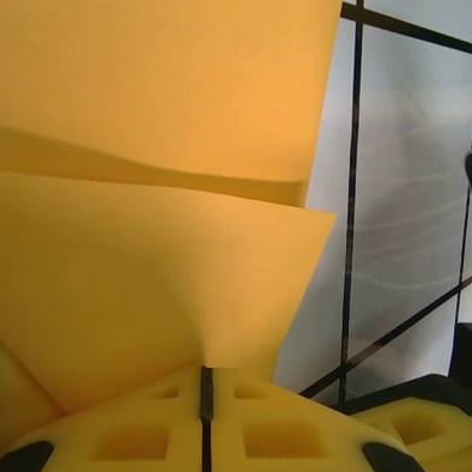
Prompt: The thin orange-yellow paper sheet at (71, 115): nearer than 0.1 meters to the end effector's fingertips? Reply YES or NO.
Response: YES.

